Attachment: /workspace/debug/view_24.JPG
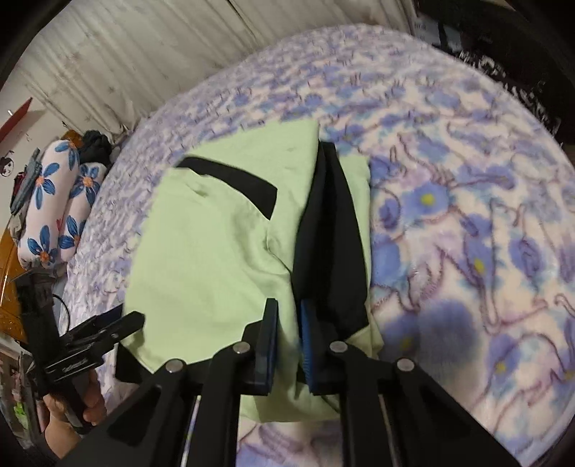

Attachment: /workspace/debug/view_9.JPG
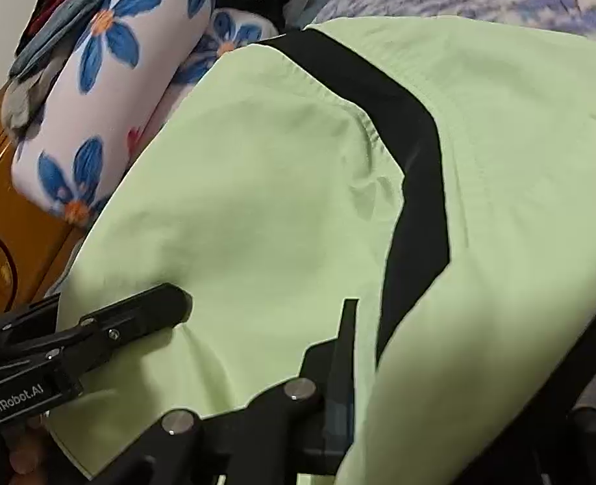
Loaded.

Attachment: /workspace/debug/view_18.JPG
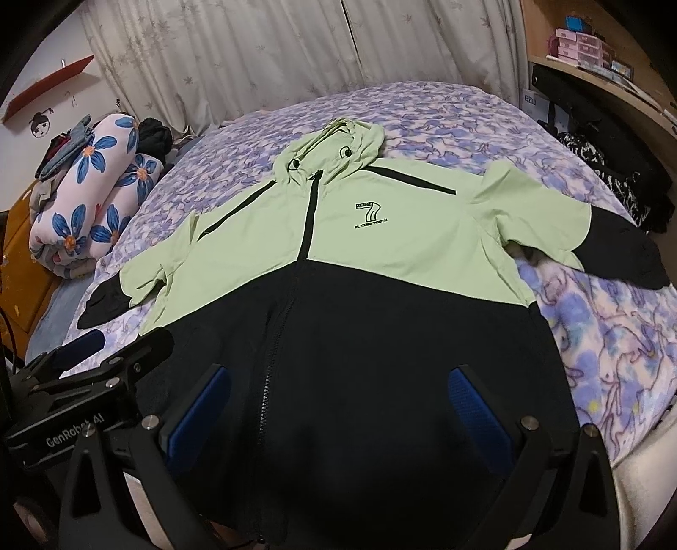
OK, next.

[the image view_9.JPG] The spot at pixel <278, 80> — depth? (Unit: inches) 8.3
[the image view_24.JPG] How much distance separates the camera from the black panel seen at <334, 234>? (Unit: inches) 6.2
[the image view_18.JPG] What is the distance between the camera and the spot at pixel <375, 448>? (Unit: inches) 6.9
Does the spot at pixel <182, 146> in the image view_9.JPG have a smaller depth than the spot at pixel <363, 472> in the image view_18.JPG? No.
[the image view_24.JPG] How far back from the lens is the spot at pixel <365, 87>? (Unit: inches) 12.0
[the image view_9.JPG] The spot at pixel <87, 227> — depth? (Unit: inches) 26.8
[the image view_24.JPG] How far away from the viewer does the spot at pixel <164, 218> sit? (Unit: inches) 9.1
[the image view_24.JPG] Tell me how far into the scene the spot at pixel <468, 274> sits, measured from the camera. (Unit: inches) 4.6
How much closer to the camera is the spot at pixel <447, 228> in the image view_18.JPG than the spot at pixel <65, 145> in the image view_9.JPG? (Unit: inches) 11.4
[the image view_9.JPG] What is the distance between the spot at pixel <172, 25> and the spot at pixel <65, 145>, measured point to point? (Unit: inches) 12.2
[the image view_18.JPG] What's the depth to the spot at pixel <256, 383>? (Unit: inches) 9.1
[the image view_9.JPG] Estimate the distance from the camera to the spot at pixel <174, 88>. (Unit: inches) 29.9
